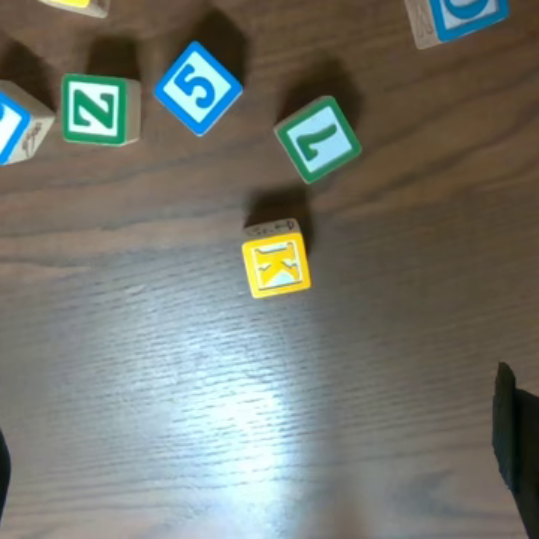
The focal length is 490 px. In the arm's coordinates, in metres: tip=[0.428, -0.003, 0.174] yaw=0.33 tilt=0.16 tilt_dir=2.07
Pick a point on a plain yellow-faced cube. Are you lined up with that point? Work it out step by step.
Plain yellow-faced cube: at (274, 247)
Going straight down, the gripper lands at: (244, 254)
Error right in the picture ≈ 0.014 m
Error up in the picture ≈ 0.004 m
Picture right, in the arm's axes = (cos(yaw), sin(yaw)) = (cos(0.33), sin(0.33)) = (0.946, 0.324)
Picture up, in the arm's axes = (-sin(yaw), cos(yaw)) = (-0.324, 0.946)
Move = error right · picture right + error up · picture up = 0.014 · (0.946, 0.324) + 0.004 · (-0.324, 0.946) = (0.012, 0.008) m
New position = tip + move = (0.428, -0.003) + (0.012, 0.008) = (0.440, 0.005) m
Length of the move = √(0.012² + 0.008²) = 0.014 m
Lined up (within 0.02 m)? 0.014 < 0.02, so yes
